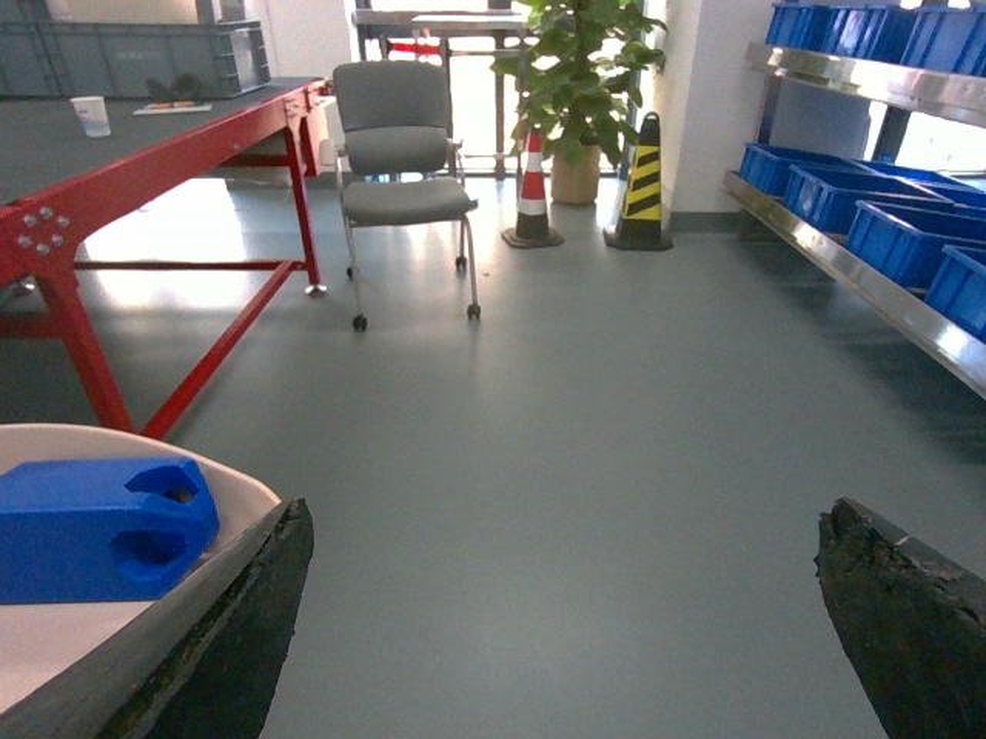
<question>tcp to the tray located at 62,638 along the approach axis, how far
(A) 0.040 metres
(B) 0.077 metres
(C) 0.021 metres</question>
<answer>(B)</answer>
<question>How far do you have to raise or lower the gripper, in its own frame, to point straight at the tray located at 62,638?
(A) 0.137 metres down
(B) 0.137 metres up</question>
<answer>(A)</answer>
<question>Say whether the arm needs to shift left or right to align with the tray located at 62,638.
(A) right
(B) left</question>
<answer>(B)</answer>
